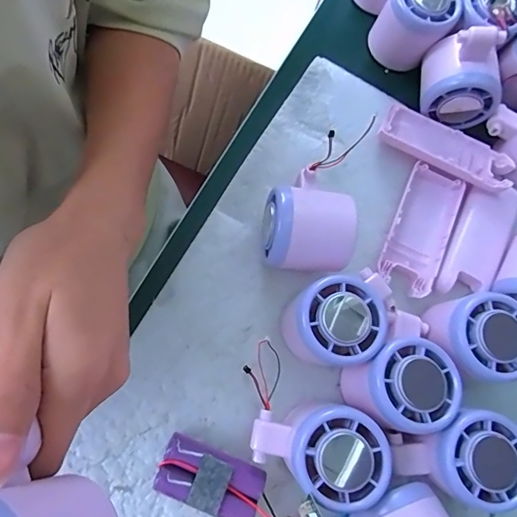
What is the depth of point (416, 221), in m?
0.320
